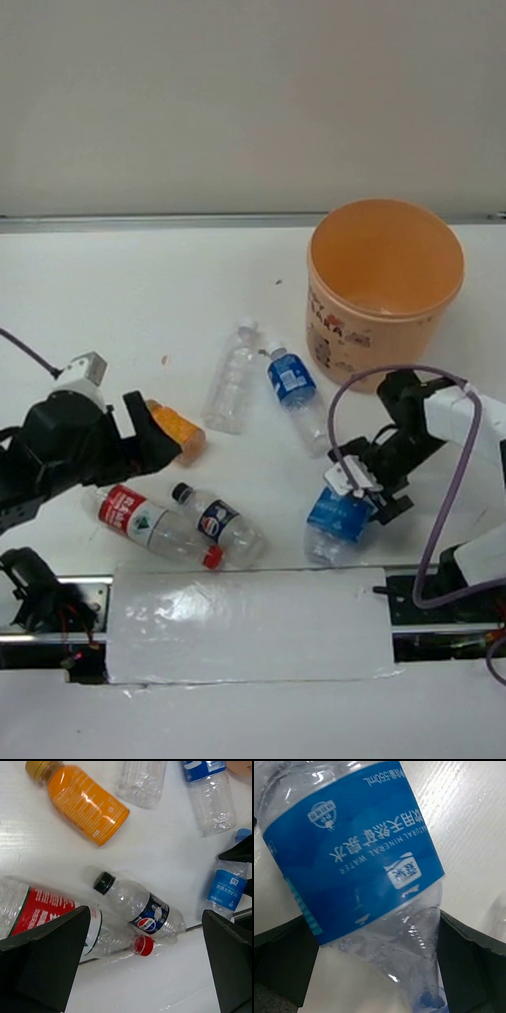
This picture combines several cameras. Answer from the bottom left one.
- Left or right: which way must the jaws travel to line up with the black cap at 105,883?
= left
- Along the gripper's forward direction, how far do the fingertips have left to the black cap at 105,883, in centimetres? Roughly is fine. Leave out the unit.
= 10
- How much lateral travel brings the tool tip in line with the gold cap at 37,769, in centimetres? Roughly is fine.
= left 12
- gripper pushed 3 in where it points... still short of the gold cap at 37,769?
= Yes
